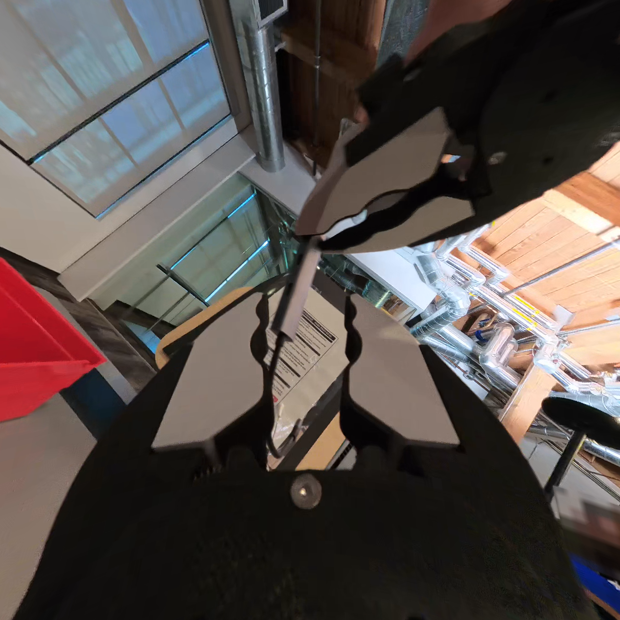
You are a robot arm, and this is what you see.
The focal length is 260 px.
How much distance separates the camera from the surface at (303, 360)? That's 48.0 centimeters.
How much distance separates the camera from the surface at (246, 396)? That's 7.4 centimeters.
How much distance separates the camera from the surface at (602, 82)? That's 9.0 centimeters.
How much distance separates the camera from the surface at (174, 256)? That's 412.8 centimeters.
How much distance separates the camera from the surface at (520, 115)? That's 9.9 centimeters.
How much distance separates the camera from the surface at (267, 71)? That's 235.6 centimeters.
